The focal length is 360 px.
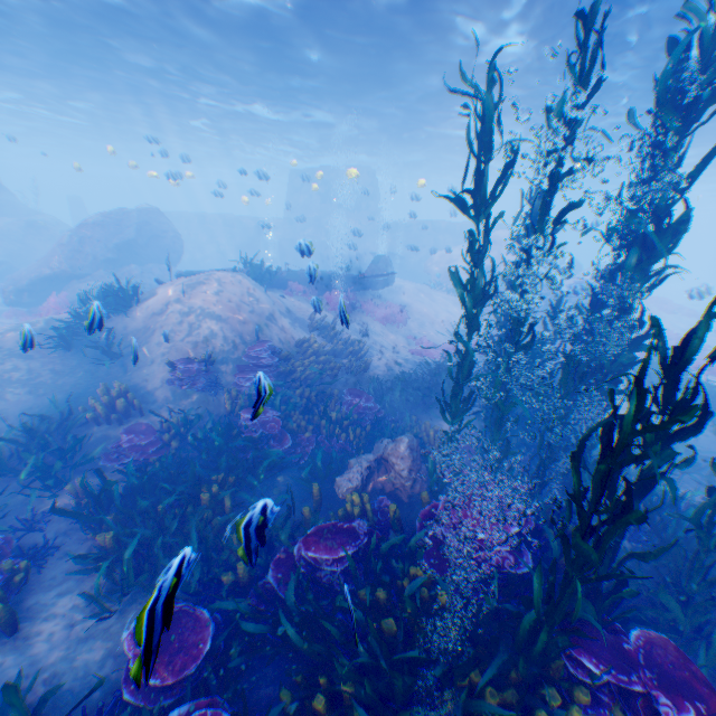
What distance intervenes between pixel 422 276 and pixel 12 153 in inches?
2671

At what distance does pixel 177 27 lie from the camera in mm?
14484

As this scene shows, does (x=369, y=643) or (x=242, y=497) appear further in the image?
(x=242, y=497)

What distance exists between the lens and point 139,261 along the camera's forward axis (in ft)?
74.4

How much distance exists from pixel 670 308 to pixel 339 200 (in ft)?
98.4

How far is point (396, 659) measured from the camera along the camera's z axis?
4.01m

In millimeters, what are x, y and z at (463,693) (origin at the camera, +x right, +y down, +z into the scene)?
(1049, 3325, 3553)

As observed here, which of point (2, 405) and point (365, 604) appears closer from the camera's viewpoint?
point (365, 604)

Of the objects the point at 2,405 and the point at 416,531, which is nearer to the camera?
the point at 416,531

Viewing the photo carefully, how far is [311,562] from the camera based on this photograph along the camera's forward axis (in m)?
5.26

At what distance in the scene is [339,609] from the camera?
4.99 m

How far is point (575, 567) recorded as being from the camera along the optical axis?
3336 mm

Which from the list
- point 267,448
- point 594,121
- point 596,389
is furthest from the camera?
point 594,121

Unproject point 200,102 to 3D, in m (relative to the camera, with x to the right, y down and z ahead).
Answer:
(-10.48, -17.05, 23.88)

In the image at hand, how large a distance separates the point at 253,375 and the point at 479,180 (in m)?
7.74

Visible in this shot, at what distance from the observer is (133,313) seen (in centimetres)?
1159

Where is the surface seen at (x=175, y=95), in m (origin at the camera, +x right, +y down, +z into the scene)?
(-11.69, -16.76, 22.88)

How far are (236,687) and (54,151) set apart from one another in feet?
230

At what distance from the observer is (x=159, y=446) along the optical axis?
28.3ft

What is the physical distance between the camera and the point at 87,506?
7.19 metres

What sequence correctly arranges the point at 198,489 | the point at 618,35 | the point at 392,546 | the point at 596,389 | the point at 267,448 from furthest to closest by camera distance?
the point at 618,35, the point at 267,448, the point at 198,489, the point at 596,389, the point at 392,546

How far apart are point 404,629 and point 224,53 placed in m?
22.2

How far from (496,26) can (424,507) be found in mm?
16466
